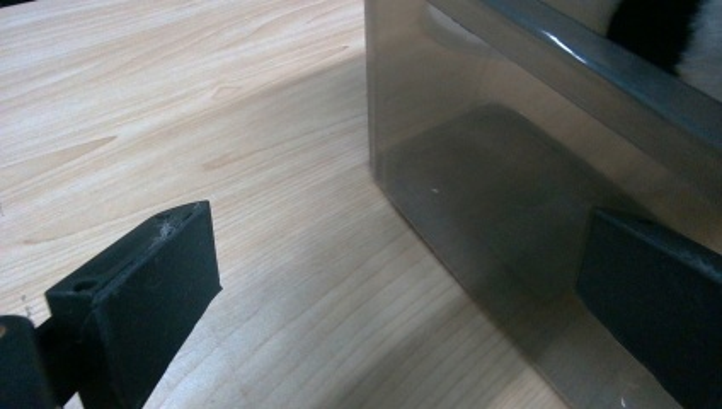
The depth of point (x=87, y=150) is 21.6 centimeters.
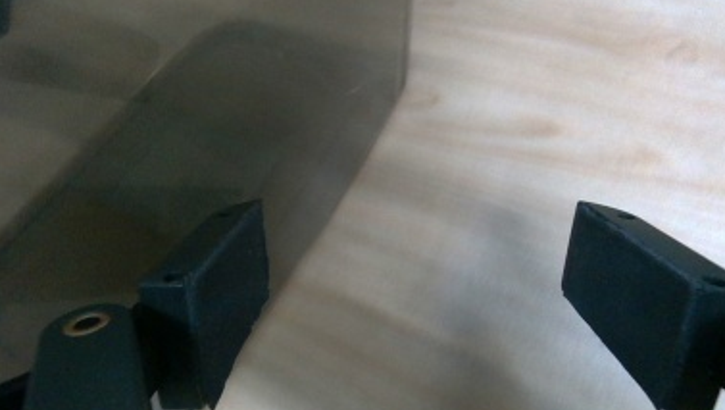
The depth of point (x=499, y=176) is 15.8 centimeters.
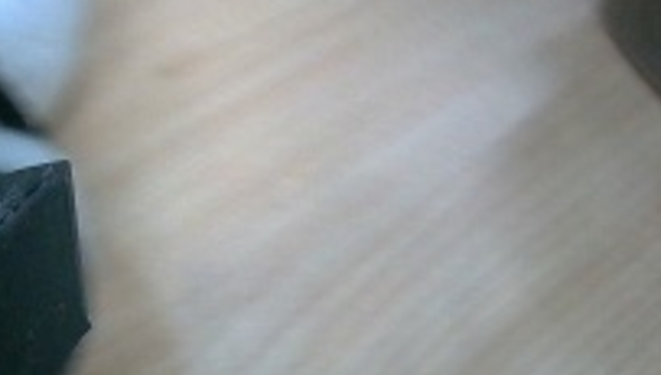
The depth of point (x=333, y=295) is 21.4 centimeters.
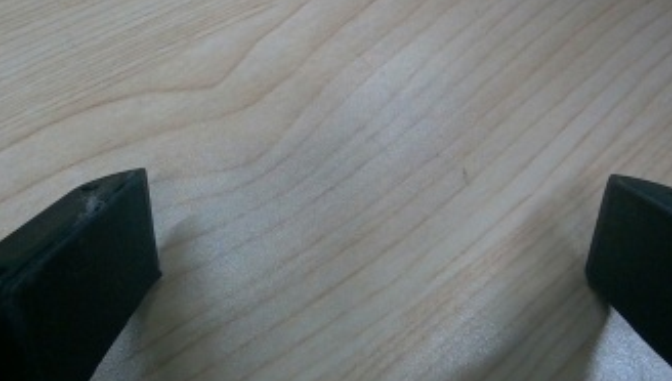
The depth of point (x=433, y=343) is 9.1 centimeters.
